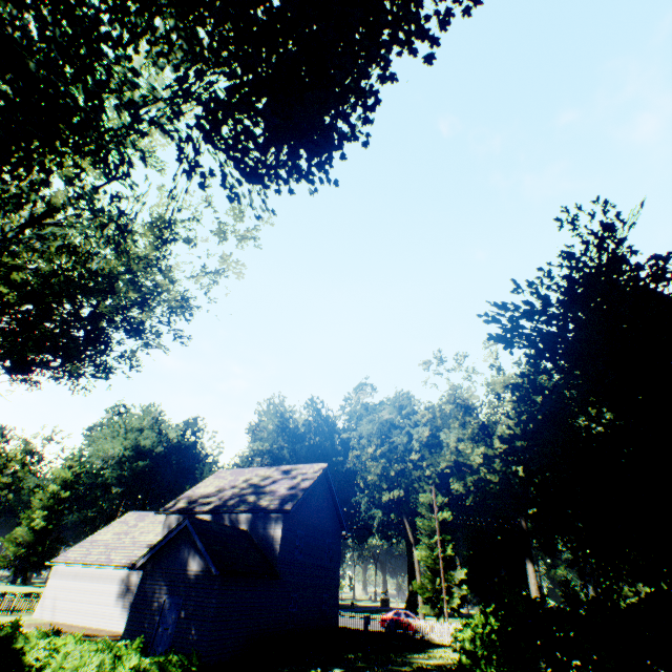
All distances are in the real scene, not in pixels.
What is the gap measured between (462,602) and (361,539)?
2343 cm

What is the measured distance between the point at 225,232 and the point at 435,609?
5032 cm

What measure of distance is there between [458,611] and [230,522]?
36441 mm

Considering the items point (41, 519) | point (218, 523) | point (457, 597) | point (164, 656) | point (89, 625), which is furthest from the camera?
point (41, 519)

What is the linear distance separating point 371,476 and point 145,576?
46448 mm

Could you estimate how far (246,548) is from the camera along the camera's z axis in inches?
778

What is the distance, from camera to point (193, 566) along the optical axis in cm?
1703

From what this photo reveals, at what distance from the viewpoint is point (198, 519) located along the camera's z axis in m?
18.7

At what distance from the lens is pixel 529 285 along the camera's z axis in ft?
20.1

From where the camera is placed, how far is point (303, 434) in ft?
228

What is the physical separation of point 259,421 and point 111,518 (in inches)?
1538

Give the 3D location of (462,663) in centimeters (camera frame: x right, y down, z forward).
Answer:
(304, 786, 808)

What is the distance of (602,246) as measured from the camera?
5.65 m

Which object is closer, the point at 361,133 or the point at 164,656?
the point at 164,656

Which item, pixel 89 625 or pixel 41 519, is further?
pixel 41 519

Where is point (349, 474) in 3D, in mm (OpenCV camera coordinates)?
(2629, 27661, 67312)

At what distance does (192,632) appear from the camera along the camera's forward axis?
1527cm

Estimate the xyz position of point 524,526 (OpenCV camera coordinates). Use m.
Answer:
(14.90, 15.07, 26.56)

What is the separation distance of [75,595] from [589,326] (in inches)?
1396

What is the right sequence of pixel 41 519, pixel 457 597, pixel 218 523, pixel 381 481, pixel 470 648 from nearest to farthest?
pixel 470 648
pixel 218 523
pixel 457 597
pixel 381 481
pixel 41 519

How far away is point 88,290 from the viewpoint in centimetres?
1784

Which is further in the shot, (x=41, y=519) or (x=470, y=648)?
(x=41, y=519)

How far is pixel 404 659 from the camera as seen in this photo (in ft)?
62.3
